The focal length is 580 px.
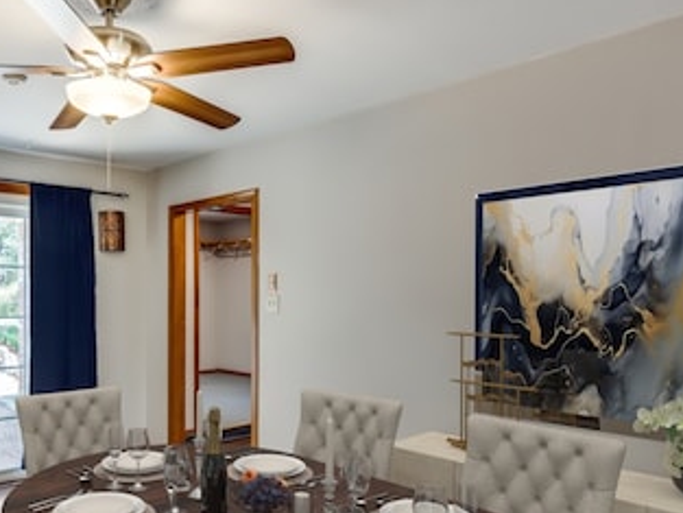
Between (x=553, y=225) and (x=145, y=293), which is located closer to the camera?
(x=553, y=225)

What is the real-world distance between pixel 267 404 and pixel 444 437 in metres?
1.46

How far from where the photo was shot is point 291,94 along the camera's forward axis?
328 cm

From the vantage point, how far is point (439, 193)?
3.26 metres

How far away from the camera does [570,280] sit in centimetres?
282

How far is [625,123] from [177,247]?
11.0ft

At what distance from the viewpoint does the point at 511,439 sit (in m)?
2.12

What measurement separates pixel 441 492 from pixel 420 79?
2254mm

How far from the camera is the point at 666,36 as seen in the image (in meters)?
2.68

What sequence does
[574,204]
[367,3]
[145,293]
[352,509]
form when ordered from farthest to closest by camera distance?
[145,293]
[574,204]
[367,3]
[352,509]

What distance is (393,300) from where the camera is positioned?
3.38 metres

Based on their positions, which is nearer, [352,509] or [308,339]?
[352,509]

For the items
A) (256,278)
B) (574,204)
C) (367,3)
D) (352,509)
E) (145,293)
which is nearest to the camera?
(352,509)

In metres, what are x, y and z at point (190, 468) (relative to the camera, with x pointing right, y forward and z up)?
(-0.51, 1.85, -0.72)

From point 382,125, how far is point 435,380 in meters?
1.47

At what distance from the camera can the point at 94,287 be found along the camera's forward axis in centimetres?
444

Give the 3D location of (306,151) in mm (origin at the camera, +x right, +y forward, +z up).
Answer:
(-263, 3864, 670)

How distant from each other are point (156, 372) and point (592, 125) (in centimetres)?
372

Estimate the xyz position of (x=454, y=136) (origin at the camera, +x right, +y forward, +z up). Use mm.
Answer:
(547, 3228, 606)

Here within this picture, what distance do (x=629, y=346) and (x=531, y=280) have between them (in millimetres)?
480

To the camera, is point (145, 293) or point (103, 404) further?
point (145, 293)

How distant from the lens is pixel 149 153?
439 cm

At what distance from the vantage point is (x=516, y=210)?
2.99 metres
